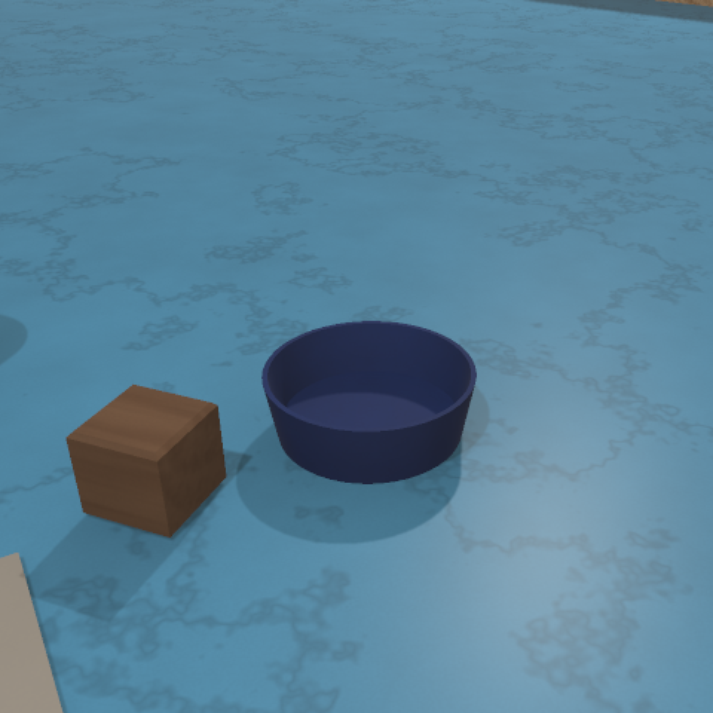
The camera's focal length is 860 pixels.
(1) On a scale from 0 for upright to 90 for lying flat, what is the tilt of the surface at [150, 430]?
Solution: 90 degrees
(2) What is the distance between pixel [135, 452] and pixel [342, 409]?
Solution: 7.5 cm
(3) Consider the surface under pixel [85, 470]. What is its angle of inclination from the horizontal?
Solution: 90 degrees
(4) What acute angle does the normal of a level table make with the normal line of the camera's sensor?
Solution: 60 degrees
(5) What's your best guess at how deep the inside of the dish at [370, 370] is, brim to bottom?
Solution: 1.7 cm
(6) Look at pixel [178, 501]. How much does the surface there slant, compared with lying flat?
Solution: 90 degrees
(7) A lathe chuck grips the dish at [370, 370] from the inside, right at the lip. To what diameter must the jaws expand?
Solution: 6.2 cm
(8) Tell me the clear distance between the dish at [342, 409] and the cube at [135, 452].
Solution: 1.6 cm
